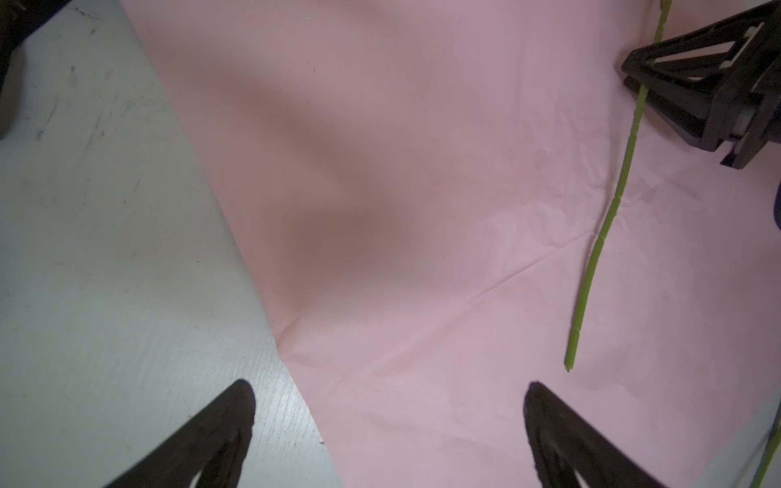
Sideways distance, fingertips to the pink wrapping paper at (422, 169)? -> 1 inch to the right.
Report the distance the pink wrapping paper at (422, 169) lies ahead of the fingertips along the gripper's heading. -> 5 inches.
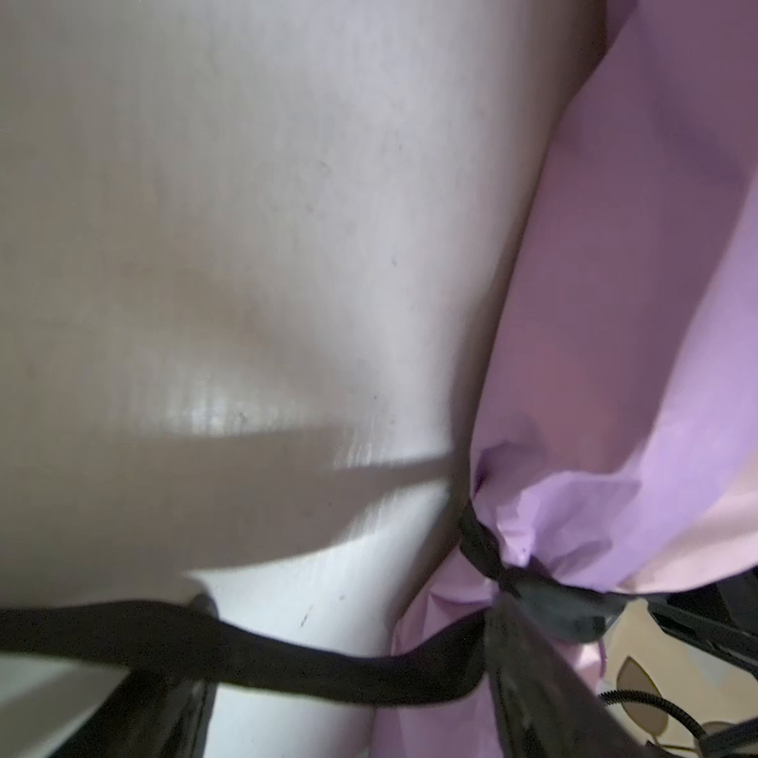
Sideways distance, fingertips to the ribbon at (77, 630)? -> 2 inches to the left.
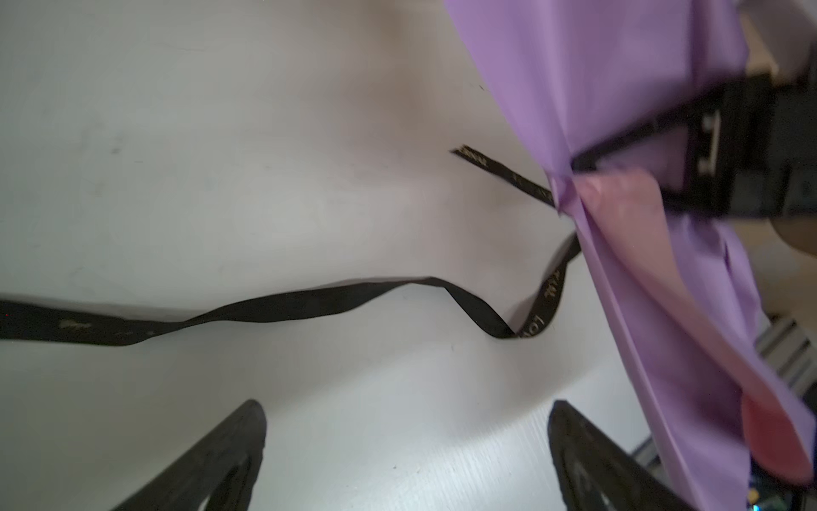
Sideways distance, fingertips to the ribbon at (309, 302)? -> 3 inches to the left.
